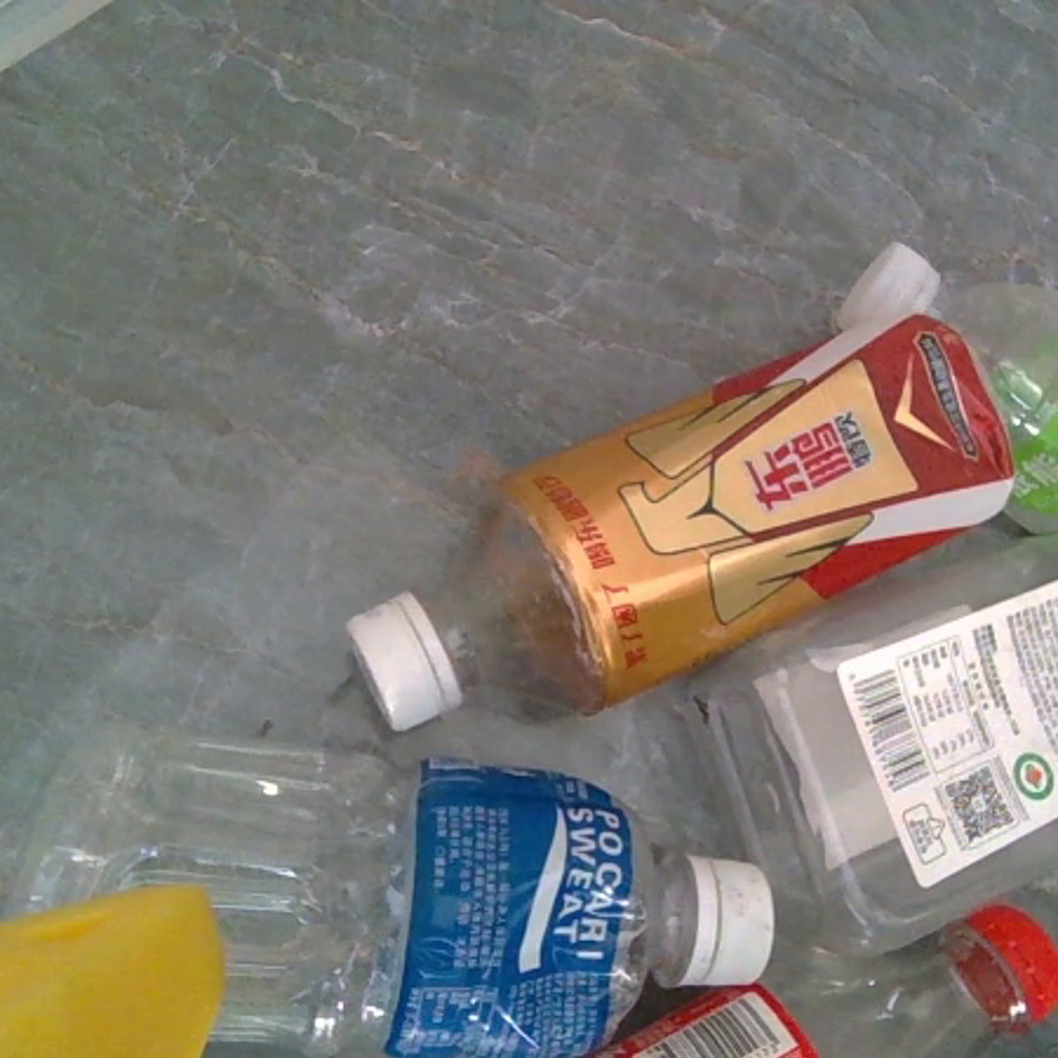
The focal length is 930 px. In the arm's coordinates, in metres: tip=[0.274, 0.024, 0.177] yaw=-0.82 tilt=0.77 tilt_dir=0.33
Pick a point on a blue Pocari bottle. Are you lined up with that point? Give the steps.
Blue Pocari bottle: at (476, 915)
Going straight down, the gripper lands at: (483, 850)
Gap right in the picture ~ -0.001 m
Gap up in the picture ~ -0.013 m
Picture right, in the arm's axes = (cos(yaw), sin(yaw)) = (cos(-0.82), sin(-0.82)) = (0.682, -0.731)
Picture up, in the arm's axes = (-sin(yaw), cos(yaw)) = (0.731, 0.682)
Move = gap right * picture right + gap up * picture up = -0.001 * (0.682, -0.731) + (-0.013) * (0.731, 0.682) = (-0.010, -0.008) m
New position = tip + move = (0.274, 0.024) + (-0.010, -0.008) = (0.264, 0.016) m
Length of the move = sqrt((-0.010)**2 + (-0.008)**2) = 0.013 m
Lined up (within 0.02 m)? 0.013 < 0.02, so yes
